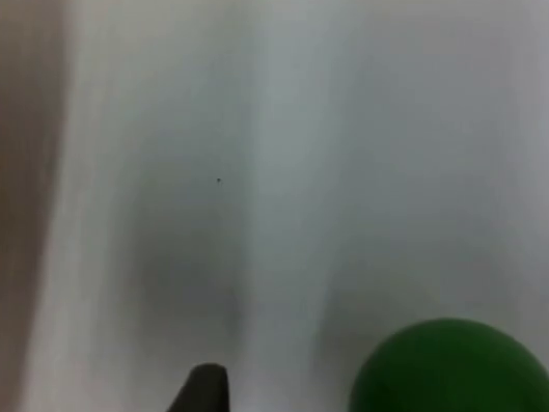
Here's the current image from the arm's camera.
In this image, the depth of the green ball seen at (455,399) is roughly 4.8 in.
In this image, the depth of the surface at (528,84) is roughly 6.5 in.
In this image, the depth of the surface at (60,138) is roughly 6.2 in.
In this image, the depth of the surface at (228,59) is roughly 6.4 in.
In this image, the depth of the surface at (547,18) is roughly 6.6 in.
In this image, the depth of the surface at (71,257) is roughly 6.1 in.
